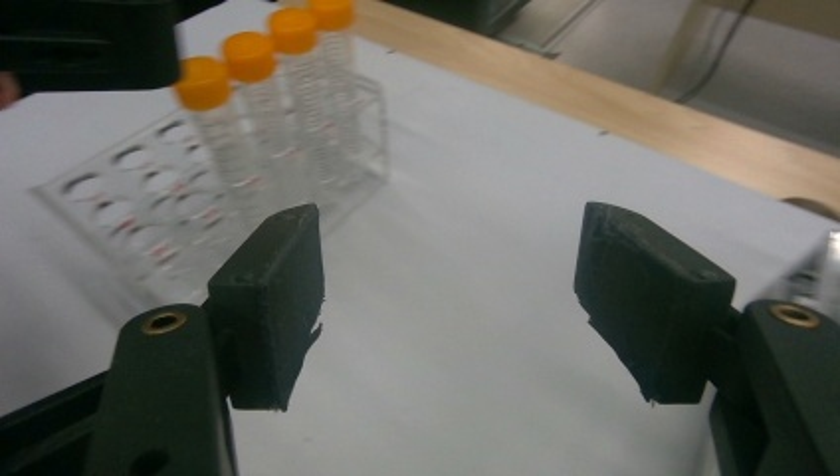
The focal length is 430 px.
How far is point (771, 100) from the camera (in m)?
1.485
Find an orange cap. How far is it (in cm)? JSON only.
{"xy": [203, 86], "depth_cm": 15.6}
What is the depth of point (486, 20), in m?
1.509
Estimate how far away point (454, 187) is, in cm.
28.9
